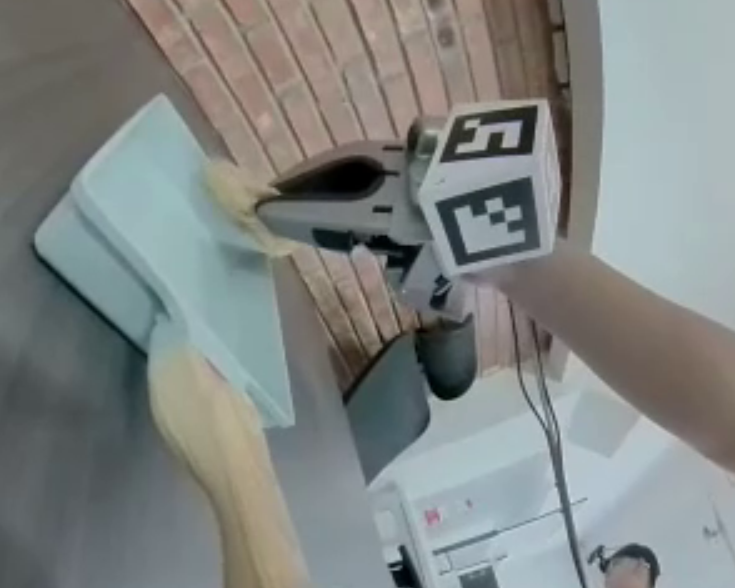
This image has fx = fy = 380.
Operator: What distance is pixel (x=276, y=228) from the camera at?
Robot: From the viewpoint of this photo, pixel (x=276, y=228) is 11.1 inches away.
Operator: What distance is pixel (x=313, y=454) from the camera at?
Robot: From the viewpoint of this photo, pixel (x=313, y=454) is 14.1 inches away.
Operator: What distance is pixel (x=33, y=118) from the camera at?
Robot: From the viewpoint of this photo, pixel (x=33, y=118) is 5.4 inches away.
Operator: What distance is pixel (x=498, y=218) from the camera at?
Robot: From the viewpoint of this photo, pixel (x=498, y=218) is 8.7 inches away.
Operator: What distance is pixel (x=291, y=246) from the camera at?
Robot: From the viewpoint of this photo, pixel (x=291, y=246) is 11.9 inches away.
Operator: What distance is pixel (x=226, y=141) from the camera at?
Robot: From the viewpoint of this photo, pixel (x=226, y=141) is 25.7 inches away.
